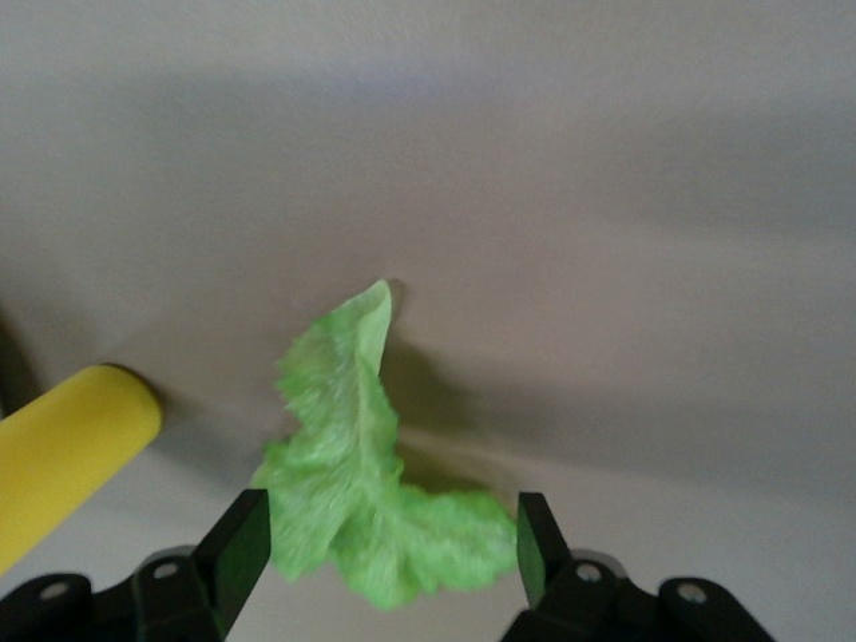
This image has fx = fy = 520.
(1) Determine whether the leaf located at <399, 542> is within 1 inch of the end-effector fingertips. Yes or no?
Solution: No
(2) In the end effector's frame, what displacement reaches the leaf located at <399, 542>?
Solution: Left 0.1 inches, then down 2.0 inches, then forward 2.8 inches
